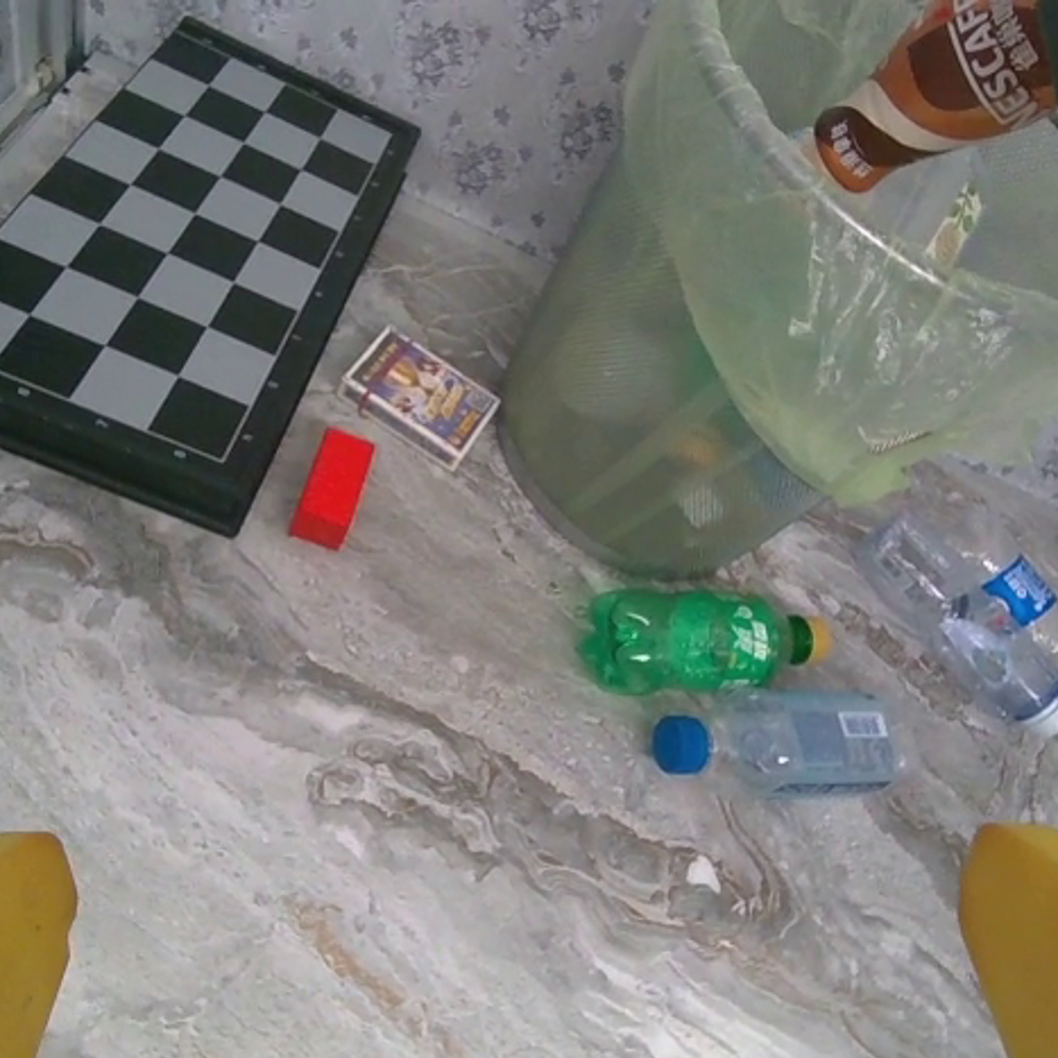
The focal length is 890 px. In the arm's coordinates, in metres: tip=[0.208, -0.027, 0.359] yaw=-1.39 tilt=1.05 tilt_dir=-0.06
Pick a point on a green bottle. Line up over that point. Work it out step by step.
Green bottle: at (694, 637)
Where the gripper would land: (189, 1036)
Error right in the picture ≈ 0.233 m
Error up in the picture ≈ 0.202 m
Picture right, in the arm's axes = (cos(yaw), sin(yaw)) = (cos(-1.39), sin(-1.39)) = (0.180, -0.984)
Picture up, in the arm's axes = (-sin(yaw), cos(yaw)) = (0.984, 0.180)
Move = error right × picture right + error up × picture up = 0.233 × (0.180, -0.984) + 0.202 × (0.984, 0.180) = (0.241, -0.193) m
New position = tip + move = (0.208, -0.027) + (0.241, -0.193) = (0.449, -0.220) m
Length of the move = √(0.241² + (-0.193)²) = 0.309 m
Lined up already (within 0.02 m)? 0.309 ≥ 0.02, so no
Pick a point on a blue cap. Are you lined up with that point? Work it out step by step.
Blue cap: at (680, 746)
Where the gripper would land: (189, 1036)
Error right in the picture ≈ 0.229 m
Error up in the picture ≈ 0.144 m
Picture right, in the arm's axes = (cos(yaw), sin(yaw)) = (cos(-1.39), sin(-1.39)) = (0.180, -0.984)
Picture up, in the arm's axes = (-sin(yaw), cos(yaw)) = (0.984, 0.180)
Move = error right × picture right + error up × picture up = 0.229 × (0.180, -0.984) + 0.144 × (0.984, 0.180) = (0.183, -0.199) m
New position = tip + move = (0.208, -0.027) + (0.183, -0.199) = (0.391, -0.226) m
Length of the move = √(0.183² + (-0.199)²) = 0.270 m
Lined up (within 0.02 m)? 0.270 ≥ 0.02, so no
